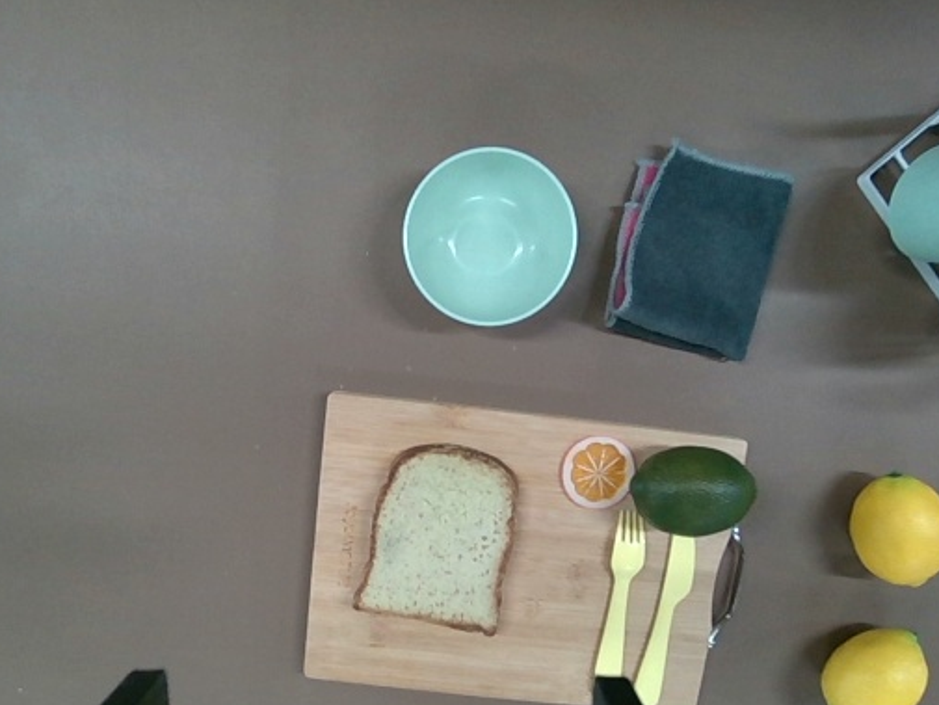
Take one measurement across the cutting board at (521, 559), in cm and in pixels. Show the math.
True size ≈ 23.8 cm
Opposite edges: (505, 698), (538, 415)
Size in the image = √((538 − 505)² + (698 − 415)²) = 285 px
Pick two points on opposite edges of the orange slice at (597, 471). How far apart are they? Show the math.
True size ≈ 5.6 cm
Opposite edges: (597, 438), (597, 508)
Size in the image = 508 − 438 = 70 px
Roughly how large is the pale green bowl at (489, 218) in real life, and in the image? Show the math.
True size ≈ 12.0 cm
Opposite edges: (490, 147), (490, 324)
Size in the image = 324 − 147 = 177 px
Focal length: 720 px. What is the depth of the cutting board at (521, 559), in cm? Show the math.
Depth = focal length × true size ÷ size in the image = 720 × 23.8 ÷ 285 = 60.1 cm
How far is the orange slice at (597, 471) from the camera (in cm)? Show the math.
Depth = focal length × true size ÷ size in the image = 720 × 5.6 ÷ 70 = 57.6 cm
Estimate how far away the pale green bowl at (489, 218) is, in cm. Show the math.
Depth = focal length × true size ÷ size in the image = 720 × 12.0 ÷ 177 = 48.8 cm
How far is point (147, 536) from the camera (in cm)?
58.4
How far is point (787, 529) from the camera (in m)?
0.58
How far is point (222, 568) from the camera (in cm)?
58.9
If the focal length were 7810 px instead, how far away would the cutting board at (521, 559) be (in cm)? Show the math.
Depth = focal length × true size ÷ size in the image = 7810 × 23.8 ÷ 285 = 652.2 cm
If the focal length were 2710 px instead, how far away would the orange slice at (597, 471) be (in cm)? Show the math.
Depth = focal length × true size ÷ size in the image = 2710 × 5.6 ÷ 70 = 216.8 cm
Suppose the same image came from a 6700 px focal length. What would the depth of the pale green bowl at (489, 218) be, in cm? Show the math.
Depth = focal length × true size ÷ size in the image = 6700 × 12.0 ÷ 177 = 454.2 cm
